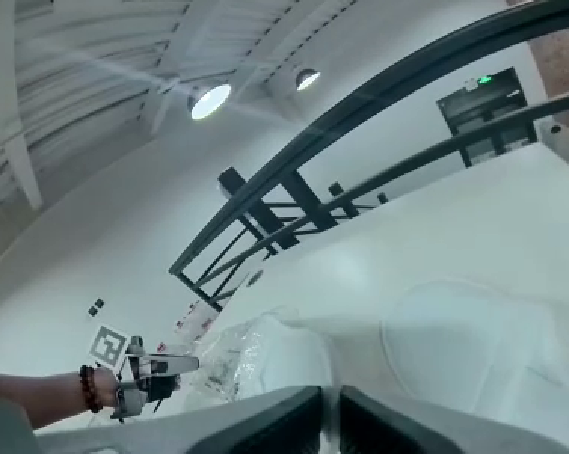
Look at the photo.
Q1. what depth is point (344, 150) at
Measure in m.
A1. about 4.77 m

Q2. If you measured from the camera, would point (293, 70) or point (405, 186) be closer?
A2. point (405, 186)

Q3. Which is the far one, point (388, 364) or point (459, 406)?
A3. point (388, 364)

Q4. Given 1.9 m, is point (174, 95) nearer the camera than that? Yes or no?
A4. no

